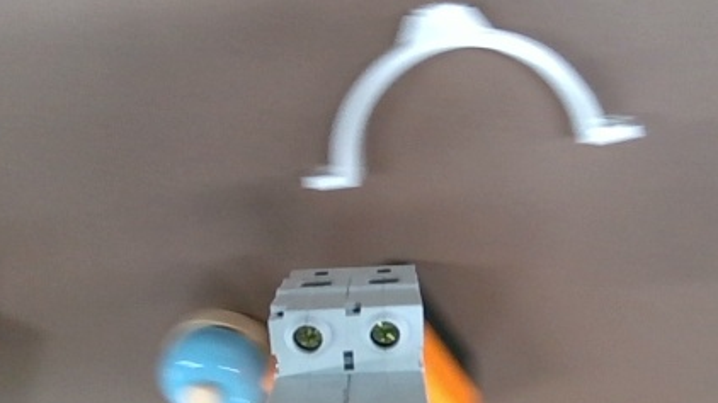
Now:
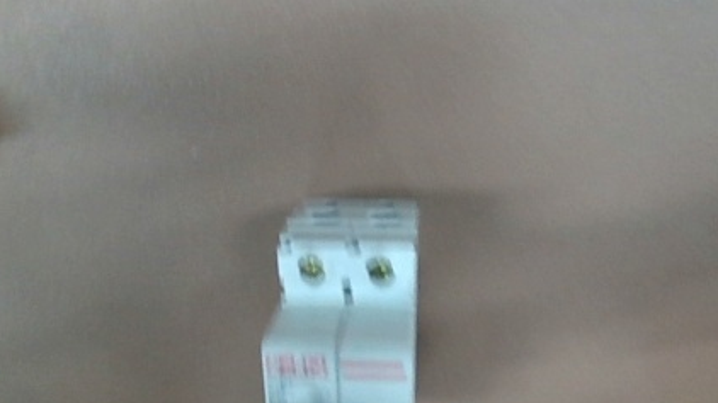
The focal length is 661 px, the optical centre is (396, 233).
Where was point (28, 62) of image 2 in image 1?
out of view
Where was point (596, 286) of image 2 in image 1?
[227, 183]
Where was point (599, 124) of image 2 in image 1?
[212, 81]
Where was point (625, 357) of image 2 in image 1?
[252, 231]
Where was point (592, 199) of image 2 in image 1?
[215, 127]
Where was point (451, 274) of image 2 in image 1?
[140, 170]
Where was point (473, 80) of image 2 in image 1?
[135, 50]
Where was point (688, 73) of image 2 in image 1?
[258, 53]
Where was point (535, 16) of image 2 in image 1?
[164, 13]
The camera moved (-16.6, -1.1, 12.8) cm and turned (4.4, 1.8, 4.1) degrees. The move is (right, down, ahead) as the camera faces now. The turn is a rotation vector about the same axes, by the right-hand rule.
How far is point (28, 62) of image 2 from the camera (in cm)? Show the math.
Same point in image 1: out of view, so can't triangulate
Depth ≈ 19.9 cm
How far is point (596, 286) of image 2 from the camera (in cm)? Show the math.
Same point in image 1: (227, 183)
Lens distortion: small
With the camera's turn undone = (227, 183) rotated by (-4.4, -1.8, -4.1) degrees = (204, 247)
Disparity in x = 204 - 596 = -392 px
Pixels from centre = 204 - 396 = -192 px
Depth = (focal length · move right - pixels from centre · move ahead) / disparity = (661 · (-16.6) - (-192) · 12.8) / (-392) = (-10972.6 - (-2457.6)) / (-392) = -8515 / (-392) = 21.7 cm
